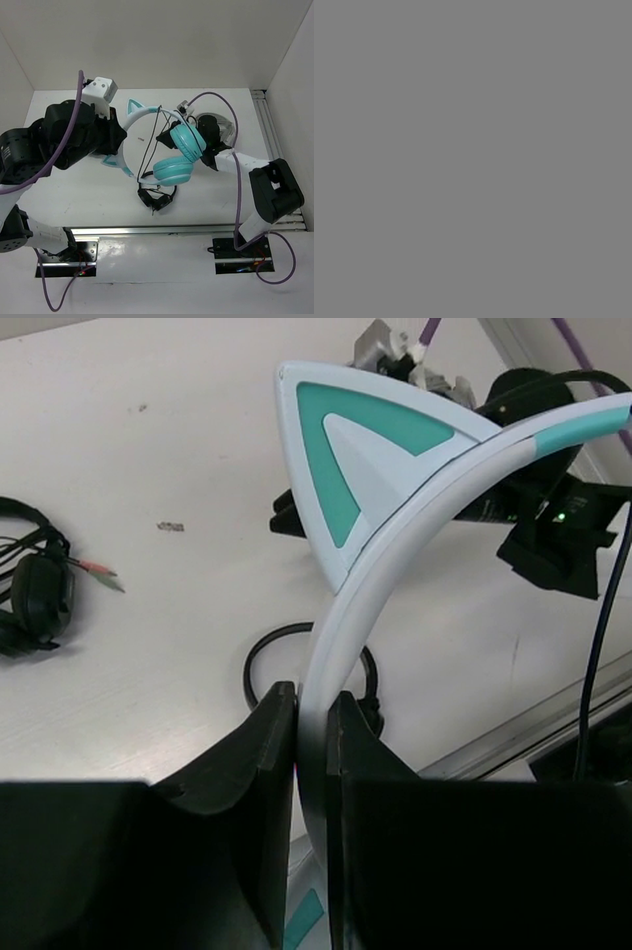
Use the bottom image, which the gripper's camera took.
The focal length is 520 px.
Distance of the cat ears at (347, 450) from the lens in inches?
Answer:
I'd say 4.6 inches.
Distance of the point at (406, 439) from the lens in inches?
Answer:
I'd say 4.5 inches.
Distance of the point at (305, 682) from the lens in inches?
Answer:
I'd say 5.0 inches.
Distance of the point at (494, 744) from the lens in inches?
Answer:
I'd say 24.1 inches.
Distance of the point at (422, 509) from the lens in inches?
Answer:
I'd say 4.5 inches.
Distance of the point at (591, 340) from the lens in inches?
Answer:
I'd say 28.9 inches.
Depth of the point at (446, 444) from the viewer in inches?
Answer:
Estimated at 4.5 inches.
